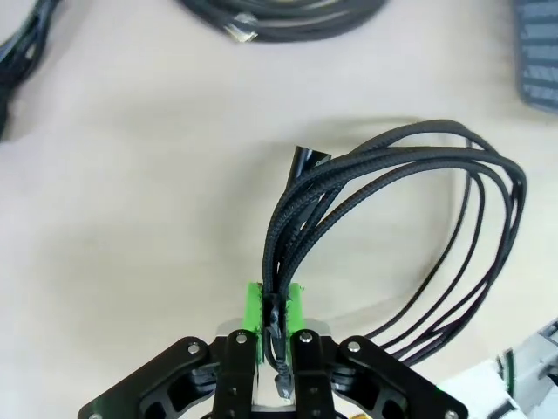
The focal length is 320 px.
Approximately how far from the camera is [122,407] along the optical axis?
6.9cm

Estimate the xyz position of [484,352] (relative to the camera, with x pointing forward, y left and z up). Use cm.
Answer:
(29.6, -24.7, -16.4)

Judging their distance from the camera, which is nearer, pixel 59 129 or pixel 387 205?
pixel 59 129

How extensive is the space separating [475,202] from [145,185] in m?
0.227

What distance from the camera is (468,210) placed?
208mm

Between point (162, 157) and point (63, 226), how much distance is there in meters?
0.081

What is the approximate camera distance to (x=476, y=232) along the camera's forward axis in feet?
0.707

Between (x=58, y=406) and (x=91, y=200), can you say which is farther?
(x=58, y=406)

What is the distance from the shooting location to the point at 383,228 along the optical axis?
201 millimetres

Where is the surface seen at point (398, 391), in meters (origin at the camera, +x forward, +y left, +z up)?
(0.077, -0.035, -0.051)

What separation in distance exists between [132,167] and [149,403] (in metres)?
0.126

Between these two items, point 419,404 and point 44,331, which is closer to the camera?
point 419,404

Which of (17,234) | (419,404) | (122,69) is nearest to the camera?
(419,404)

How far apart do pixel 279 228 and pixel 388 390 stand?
0.072m

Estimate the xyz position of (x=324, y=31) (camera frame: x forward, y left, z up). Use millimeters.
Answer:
(142, -24, 94)

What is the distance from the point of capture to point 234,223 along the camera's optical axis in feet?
0.600

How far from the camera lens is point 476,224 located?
0.215 meters

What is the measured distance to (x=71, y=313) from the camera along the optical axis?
189mm

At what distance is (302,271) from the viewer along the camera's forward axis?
0.203 meters

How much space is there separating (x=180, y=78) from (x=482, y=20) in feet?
0.655

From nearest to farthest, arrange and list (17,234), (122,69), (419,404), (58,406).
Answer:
(419,404), (122,69), (17,234), (58,406)

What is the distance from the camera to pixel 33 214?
0.521ft

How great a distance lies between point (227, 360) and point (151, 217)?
0.111 m
